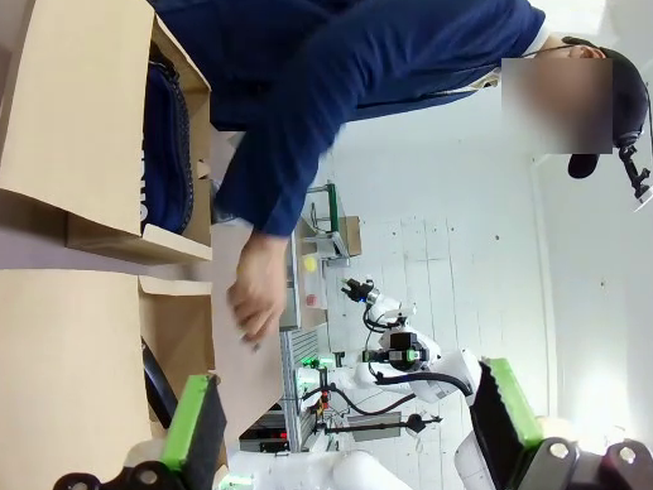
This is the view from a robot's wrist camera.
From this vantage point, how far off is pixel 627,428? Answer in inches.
81.3 inches
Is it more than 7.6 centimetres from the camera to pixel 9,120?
yes
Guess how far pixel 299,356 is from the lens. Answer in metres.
2.229 metres
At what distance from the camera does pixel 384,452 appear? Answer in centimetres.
340.2 centimetres
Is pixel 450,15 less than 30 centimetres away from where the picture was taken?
no
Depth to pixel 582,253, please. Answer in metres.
2.744 metres
